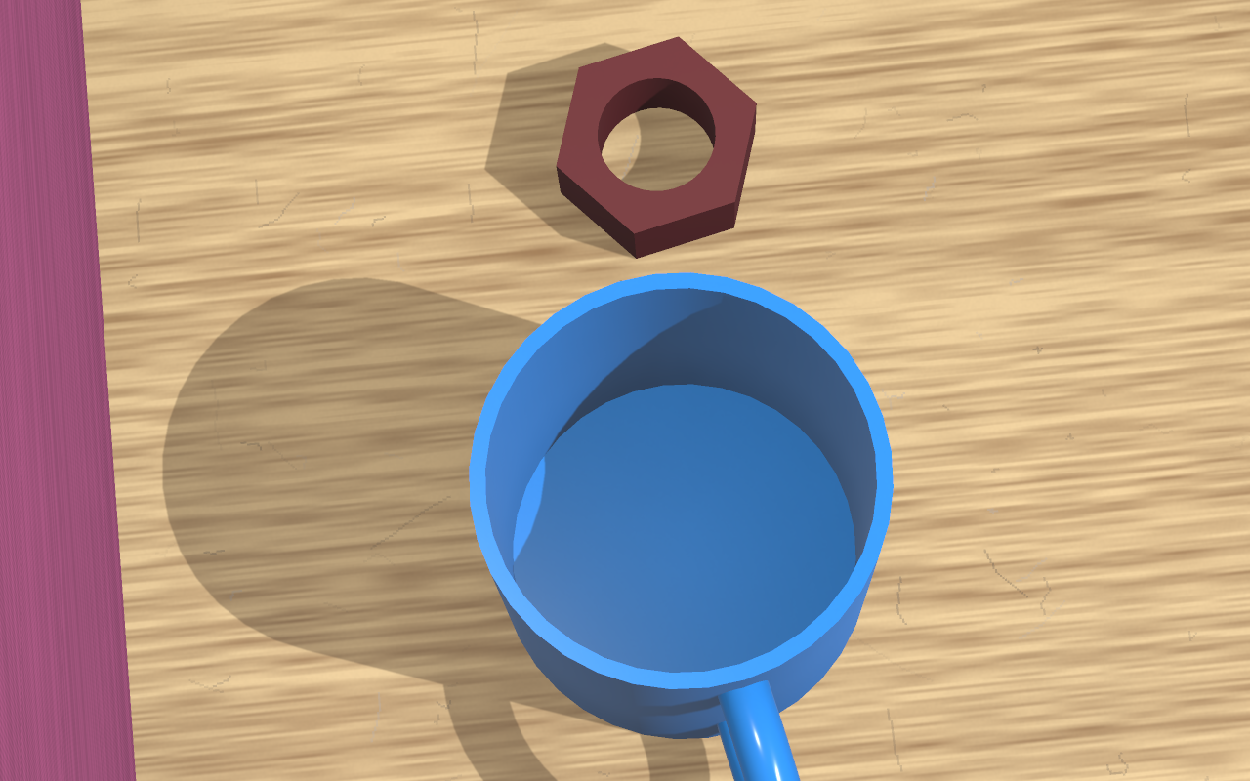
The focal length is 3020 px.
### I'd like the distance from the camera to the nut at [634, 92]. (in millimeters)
About 645 mm from the camera.

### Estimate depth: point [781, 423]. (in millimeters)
About 639 mm from the camera.

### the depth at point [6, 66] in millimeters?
Somewhere near 576 mm.

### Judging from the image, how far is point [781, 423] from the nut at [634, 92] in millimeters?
Estimated: 77 mm.

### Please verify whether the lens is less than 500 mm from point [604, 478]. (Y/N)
N

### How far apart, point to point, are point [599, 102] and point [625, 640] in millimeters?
Straight line: 114 mm.

